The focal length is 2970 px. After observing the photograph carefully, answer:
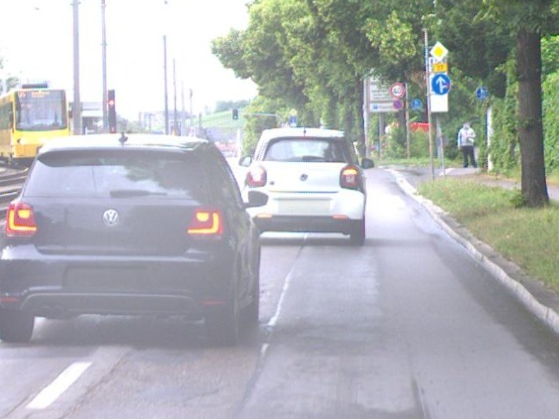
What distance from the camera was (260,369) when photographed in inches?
705

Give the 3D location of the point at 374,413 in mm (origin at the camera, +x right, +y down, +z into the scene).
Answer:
(484, 1030, 15088)

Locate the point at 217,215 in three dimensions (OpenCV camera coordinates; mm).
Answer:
(-401, 43, 19262)

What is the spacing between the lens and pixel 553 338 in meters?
20.1

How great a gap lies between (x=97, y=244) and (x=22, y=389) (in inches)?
125

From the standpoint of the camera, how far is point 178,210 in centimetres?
1930

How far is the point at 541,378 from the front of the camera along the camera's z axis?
17.3m

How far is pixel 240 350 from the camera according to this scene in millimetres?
19345

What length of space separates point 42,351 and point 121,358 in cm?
92

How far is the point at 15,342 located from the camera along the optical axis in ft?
63.4

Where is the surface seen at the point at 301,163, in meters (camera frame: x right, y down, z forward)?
(0.28, -0.59, 38.08)

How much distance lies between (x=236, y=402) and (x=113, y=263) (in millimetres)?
3404

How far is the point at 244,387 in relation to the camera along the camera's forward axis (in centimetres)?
1657

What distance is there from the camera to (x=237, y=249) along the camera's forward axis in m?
19.3

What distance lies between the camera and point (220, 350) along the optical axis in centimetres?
1933
